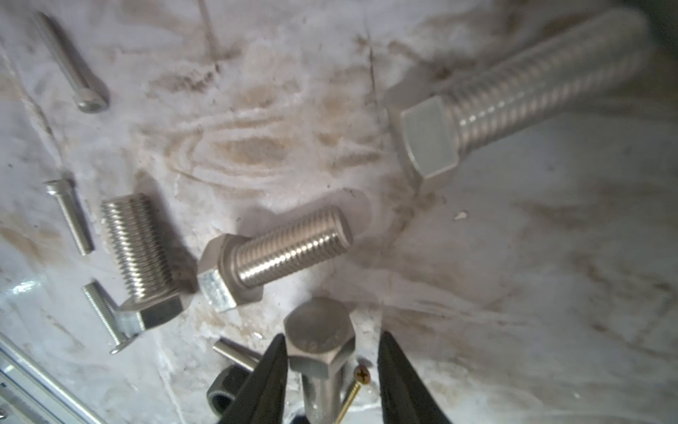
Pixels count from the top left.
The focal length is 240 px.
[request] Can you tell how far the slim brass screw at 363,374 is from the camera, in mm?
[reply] 100 millimeters
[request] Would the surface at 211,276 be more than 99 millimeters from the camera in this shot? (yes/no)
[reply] No
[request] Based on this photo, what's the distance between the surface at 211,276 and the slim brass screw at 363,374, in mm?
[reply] 73 millimeters
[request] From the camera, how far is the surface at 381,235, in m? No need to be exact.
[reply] 0.08 meters
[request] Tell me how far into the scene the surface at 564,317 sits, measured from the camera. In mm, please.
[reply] 77 millimeters
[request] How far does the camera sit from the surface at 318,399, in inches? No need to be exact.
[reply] 4 inches
